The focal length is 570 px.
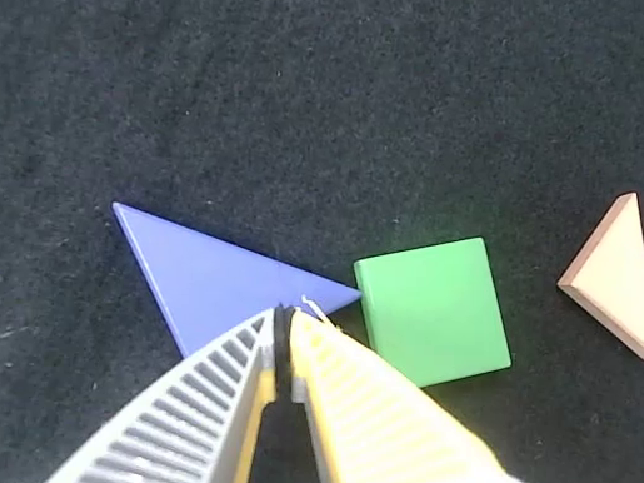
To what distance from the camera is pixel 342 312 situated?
15.2cm

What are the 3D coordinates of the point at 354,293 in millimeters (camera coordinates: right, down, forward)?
(8, 13, 146)

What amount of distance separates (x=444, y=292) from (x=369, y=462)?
7.0 centimetres

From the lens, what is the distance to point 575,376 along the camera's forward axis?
163mm

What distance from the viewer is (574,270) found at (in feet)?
0.530

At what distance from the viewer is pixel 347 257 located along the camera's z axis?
0.155 metres

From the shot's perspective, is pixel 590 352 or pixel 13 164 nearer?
pixel 13 164

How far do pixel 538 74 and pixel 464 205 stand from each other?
0.048 meters

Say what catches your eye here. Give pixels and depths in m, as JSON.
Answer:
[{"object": "green square", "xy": [433, 309], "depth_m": 0.148}]

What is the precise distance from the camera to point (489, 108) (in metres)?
0.168

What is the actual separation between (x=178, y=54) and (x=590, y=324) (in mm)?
138

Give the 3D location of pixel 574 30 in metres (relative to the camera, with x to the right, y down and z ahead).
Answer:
(0.077, -0.065, 0.176)

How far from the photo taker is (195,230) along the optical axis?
0.148 m

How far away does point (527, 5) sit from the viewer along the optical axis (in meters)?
0.174

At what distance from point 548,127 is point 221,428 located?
0.131 m

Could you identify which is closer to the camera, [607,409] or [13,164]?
[13,164]

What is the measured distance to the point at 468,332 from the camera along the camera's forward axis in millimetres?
149
